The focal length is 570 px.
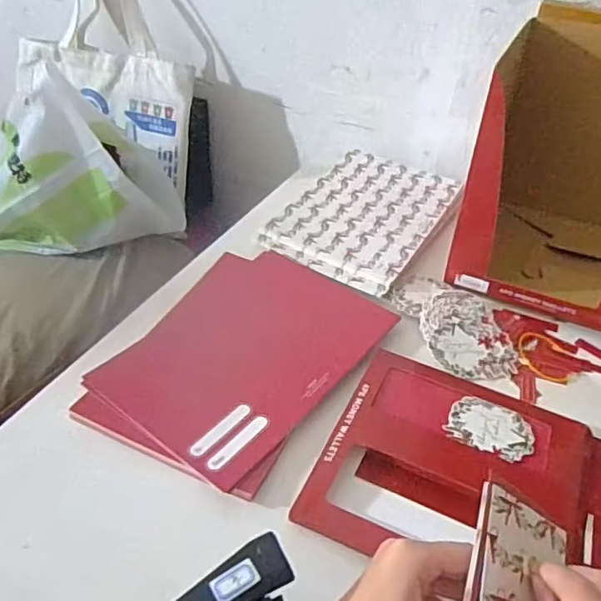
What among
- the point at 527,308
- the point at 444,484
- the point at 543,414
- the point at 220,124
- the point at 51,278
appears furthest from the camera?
the point at 220,124

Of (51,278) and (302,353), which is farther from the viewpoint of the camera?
(51,278)

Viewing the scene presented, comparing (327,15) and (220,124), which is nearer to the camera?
(327,15)

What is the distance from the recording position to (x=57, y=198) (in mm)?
791

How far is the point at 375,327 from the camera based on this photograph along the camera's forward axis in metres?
0.58

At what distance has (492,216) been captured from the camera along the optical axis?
585 millimetres

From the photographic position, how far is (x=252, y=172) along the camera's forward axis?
1085 mm

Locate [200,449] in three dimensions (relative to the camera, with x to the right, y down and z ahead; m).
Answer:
(-0.080, 0.119, 0.456)

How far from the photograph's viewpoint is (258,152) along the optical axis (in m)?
1.07

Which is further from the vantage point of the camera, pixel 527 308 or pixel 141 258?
pixel 141 258

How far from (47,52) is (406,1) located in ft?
1.81

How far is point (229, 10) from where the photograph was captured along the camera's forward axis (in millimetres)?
873

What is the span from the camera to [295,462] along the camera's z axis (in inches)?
17.95

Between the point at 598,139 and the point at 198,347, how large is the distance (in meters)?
0.55

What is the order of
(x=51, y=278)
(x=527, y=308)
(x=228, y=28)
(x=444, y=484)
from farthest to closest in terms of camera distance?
(x=228, y=28) → (x=51, y=278) → (x=527, y=308) → (x=444, y=484)

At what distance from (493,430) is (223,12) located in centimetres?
73.9

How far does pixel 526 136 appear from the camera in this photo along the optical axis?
0.74m

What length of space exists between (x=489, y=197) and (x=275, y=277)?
0.24 metres

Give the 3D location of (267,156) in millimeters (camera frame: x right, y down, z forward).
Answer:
(-63, -274, 1087)

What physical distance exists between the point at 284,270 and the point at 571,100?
0.41m

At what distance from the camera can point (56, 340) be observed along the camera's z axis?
2.407 feet

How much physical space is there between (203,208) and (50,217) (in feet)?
0.98

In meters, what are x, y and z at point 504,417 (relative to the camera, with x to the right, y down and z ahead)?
(0.178, 0.102, 0.494)
